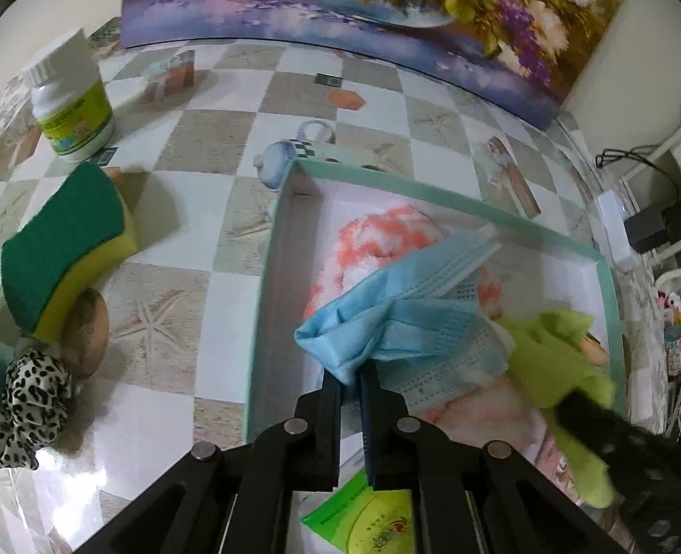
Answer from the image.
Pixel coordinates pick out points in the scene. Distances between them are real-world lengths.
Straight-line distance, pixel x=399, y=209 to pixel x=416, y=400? 115 mm
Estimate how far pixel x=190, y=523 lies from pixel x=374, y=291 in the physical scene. 89 mm
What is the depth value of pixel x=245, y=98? 200 mm
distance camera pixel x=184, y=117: 182 mm
